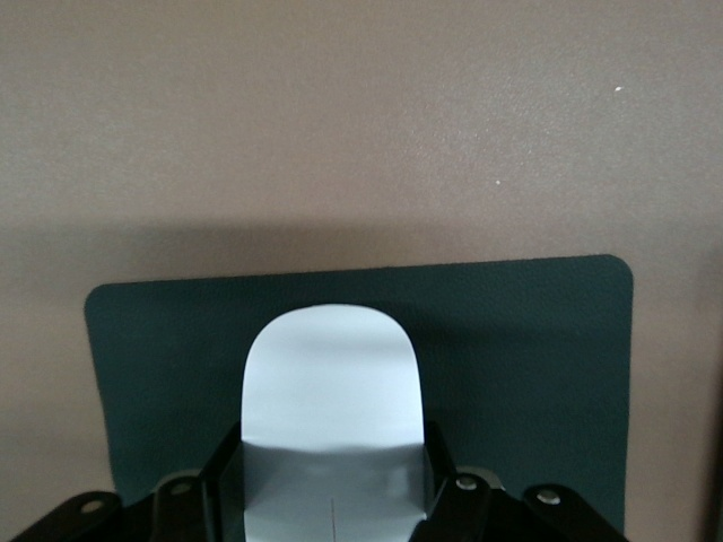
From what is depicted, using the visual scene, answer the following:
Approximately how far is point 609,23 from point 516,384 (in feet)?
0.41

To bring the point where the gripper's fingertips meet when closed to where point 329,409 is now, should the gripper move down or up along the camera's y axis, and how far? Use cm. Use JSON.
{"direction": "up", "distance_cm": 2.0}

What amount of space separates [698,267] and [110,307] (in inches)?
8.48

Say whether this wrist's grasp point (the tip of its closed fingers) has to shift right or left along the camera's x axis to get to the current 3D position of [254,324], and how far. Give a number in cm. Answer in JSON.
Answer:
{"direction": "left", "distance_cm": 3.1}

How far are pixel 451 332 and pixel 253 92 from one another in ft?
0.36

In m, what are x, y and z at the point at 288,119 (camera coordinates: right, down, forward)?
(-0.026, -0.053, 0.149)

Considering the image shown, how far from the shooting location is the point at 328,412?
13.7 centimetres

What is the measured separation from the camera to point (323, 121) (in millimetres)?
149

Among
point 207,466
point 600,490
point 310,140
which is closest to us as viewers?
point 207,466

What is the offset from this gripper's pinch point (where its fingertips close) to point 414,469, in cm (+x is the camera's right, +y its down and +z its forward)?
(2.6, -0.2, -2.7)

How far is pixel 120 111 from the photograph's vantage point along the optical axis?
150mm

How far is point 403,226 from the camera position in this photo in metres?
0.15

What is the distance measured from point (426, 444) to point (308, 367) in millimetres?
45

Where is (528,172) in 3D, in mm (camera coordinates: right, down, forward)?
(56, -35, 149)

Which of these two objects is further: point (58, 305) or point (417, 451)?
point (58, 305)

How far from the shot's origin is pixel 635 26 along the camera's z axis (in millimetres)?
139

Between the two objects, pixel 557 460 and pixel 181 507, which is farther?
pixel 557 460

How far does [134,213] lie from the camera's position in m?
0.16

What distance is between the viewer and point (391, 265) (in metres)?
0.16

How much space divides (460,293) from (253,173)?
85 mm

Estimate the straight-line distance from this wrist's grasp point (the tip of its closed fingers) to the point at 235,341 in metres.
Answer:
0.05

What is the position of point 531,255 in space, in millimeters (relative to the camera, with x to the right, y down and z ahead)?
(59, -7, 155)

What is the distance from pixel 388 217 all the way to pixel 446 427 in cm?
8.4

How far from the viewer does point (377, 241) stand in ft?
0.51

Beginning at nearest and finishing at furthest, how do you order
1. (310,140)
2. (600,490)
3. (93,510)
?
(93,510) → (310,140) → (600,490)

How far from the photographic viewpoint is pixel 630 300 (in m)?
0.16

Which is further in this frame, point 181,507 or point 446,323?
point 446,323
